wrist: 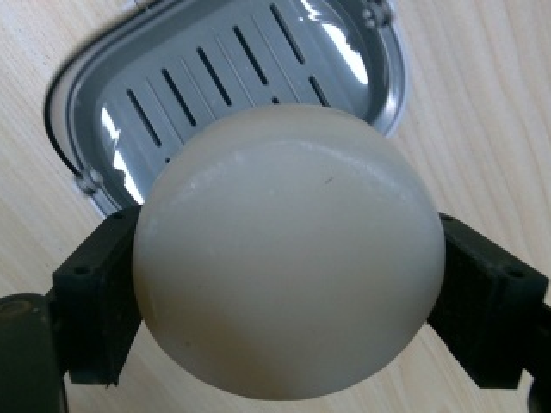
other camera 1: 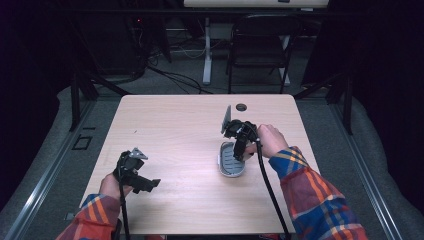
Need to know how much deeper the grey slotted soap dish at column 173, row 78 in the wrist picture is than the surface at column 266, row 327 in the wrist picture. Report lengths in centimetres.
9.4

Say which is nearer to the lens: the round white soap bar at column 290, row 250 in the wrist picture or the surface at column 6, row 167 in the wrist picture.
round white soap bar at column 290, row 250 in the wrist picture

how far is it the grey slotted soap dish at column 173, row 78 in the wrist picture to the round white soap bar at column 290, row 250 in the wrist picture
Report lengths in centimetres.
12.9

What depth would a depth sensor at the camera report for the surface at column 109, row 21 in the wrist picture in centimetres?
16.0

